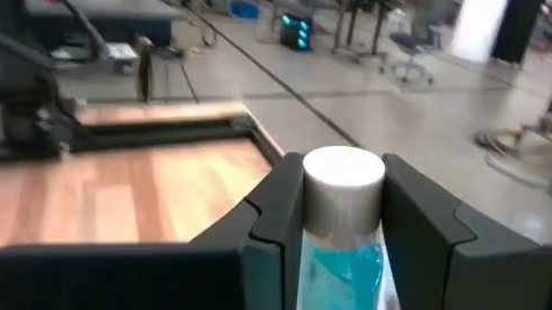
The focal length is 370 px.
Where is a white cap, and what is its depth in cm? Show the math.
Pixel: (345, 169)
Endpoints: (344, 146), (344, 249)
Size in the image = 249 - 146 = 103 px
Real size ≈ 2.7 cm
Distance = focal length · real size / size in the image = 370 · 2.7 / 103 = 9.7 cm
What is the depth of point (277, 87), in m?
3.590
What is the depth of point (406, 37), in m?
4.426
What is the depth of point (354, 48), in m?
5.244
